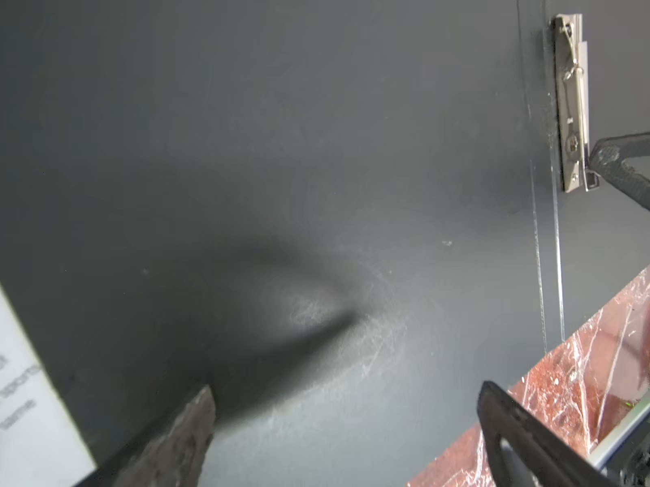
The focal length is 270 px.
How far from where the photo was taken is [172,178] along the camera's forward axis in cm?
9.0

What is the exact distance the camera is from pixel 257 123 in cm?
9.8

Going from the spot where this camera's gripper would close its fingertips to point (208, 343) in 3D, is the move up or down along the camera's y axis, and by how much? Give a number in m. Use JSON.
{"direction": "up", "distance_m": 0.018}

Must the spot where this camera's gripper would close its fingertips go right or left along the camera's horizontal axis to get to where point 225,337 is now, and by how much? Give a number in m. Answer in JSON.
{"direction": "left", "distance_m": 0.041}

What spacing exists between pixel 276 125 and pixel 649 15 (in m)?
0.327

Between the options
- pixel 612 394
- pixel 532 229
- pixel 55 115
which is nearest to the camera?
pixel 55 115

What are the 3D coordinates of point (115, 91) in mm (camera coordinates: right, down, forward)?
(-60, -41, 83)

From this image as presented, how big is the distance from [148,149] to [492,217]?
6.44 inches

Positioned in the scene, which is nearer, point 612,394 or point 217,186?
point 217,186

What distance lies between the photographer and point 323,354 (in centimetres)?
11.7

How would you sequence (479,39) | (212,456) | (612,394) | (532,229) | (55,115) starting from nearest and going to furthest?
(55,115)
(212,456)
(479,39)
(532,229)
(612,394)

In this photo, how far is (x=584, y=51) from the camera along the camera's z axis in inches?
6.16

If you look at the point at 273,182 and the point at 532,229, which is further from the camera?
the point at 532,229

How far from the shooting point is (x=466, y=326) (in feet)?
0.497

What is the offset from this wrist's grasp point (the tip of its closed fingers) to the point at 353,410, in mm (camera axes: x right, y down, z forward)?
(8, 22, 32)

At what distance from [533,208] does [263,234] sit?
0.169 m

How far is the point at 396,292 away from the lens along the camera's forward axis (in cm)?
13.0

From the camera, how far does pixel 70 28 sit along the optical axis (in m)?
0.078

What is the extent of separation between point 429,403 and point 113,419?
0.455 feet

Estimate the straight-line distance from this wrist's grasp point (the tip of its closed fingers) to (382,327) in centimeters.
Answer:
4.3

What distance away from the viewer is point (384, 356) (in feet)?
0.428

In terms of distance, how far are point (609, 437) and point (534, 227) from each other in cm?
25.3

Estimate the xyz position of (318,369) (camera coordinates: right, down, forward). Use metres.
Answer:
(-0.002, 0.050, 0.117)

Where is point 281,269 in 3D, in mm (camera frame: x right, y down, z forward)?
(-16, 9, 107)

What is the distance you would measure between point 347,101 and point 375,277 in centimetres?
7.1

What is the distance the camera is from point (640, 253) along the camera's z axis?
24.3cm

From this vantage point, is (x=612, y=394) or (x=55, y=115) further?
(x=612, y=394)
